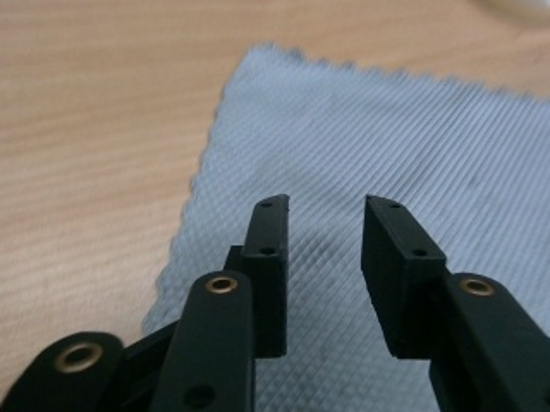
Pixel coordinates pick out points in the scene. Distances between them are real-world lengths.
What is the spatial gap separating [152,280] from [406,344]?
120 mm

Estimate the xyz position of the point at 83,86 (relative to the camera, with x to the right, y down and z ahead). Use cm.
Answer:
(-10.6, -6.6, 21.0)

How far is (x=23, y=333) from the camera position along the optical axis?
15.0 cm

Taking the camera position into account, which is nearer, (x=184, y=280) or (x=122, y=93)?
(x=184, y=280)

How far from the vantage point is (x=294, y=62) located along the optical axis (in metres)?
0.238

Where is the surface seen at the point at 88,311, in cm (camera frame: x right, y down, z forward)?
(-7.7, 4.4, 15.7)

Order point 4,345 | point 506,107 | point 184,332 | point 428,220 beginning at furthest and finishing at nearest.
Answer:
1. point 506,107
2. point 428,220
3. point 4,345
4. point 184,332

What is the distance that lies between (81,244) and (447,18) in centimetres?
30.0

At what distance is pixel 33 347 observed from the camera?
0.149 metres

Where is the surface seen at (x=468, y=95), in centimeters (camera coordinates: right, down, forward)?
(12.8, -7.4, 24.1)

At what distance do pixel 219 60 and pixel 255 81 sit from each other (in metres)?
0.026

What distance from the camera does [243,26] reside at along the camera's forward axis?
9.91 inches

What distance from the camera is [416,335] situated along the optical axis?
0.256 feet

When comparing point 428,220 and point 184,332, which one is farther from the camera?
point 428,220

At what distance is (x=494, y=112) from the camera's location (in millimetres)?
234

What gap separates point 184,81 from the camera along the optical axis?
22.2 cm

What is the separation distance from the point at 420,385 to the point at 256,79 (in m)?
0.186

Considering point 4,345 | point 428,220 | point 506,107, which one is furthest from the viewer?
point 506,107

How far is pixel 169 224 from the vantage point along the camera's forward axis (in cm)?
18.0

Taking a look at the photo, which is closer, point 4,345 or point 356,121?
point 4,345

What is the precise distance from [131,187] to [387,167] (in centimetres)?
13.4

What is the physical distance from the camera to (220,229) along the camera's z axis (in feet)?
0.590
